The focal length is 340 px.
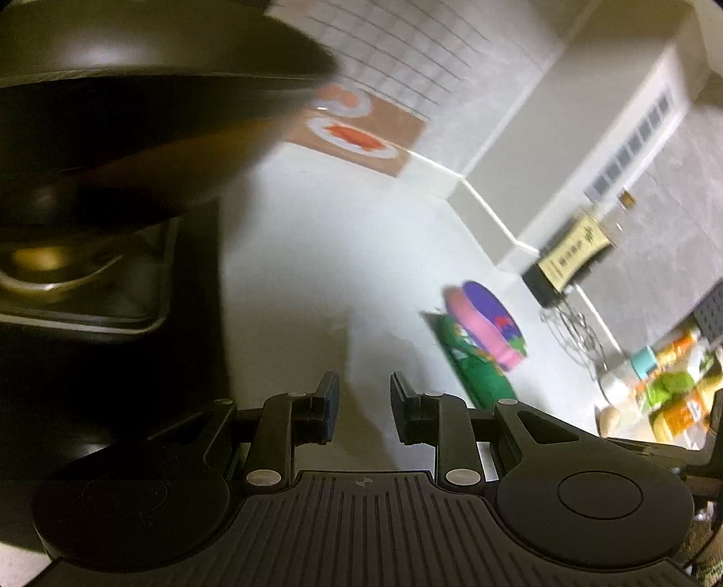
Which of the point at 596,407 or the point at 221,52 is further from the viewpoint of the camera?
the point at 596,407

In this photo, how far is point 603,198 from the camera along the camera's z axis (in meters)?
0.492

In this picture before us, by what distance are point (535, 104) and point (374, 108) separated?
1.029 feet

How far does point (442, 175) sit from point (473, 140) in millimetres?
96

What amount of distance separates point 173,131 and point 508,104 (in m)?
0.644

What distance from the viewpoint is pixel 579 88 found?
0.419m

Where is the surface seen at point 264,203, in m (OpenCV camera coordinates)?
(-0.103, -0.099, 0.335)

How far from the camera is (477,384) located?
29.4cm

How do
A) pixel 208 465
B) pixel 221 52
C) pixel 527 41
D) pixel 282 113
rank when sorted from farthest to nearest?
pixel 527 41
pixel 221 52
pixel 282 113
pixel 208 465

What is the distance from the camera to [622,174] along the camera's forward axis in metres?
0.470

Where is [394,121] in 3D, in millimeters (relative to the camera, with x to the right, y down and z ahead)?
(53, -293, 506)

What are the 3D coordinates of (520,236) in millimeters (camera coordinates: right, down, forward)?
(273, -107, 533)

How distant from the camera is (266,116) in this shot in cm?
10.3

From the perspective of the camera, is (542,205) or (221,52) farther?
(542,205)

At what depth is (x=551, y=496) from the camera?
5.0 cm

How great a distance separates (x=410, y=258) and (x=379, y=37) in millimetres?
330

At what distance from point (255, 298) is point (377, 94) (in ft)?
1.294

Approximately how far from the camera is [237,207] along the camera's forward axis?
0.310 meters

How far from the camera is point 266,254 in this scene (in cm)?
28.8

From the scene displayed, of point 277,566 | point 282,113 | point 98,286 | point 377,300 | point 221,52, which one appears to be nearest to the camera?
point 277,566

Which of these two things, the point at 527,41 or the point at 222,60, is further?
the point at 527,41

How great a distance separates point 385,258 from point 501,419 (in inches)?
12.22

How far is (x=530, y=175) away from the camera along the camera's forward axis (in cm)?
51.6
